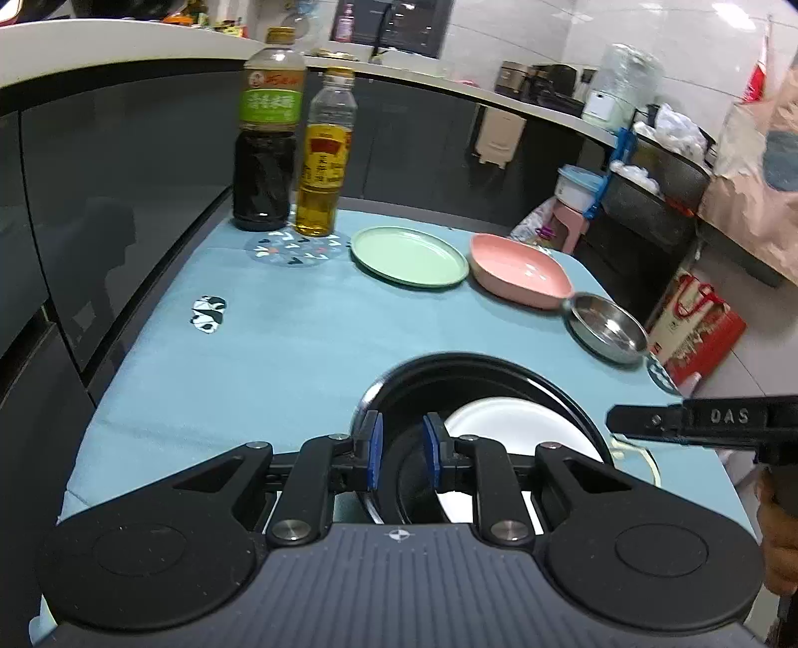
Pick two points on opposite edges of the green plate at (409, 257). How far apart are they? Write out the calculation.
Real size ≈ 14.6 cm
Edges: (350, 243), (468, 274)
Size in the image = √((468 − 350)² + (274 − 243)²) = 122 px
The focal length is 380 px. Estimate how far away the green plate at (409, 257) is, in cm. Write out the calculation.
Depth = focal length × real size ÷ size in the image = 380 × 14.6 ÷ 122 = 45.5 cm
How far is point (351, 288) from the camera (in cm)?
38.0
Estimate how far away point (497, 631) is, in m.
0.037
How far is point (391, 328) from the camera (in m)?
0.344
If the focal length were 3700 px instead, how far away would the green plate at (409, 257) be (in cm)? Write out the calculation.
Depth = focal length × real size ÷ size in the image = 3700 × 14.6 ÷ 122 = 442.8 cm
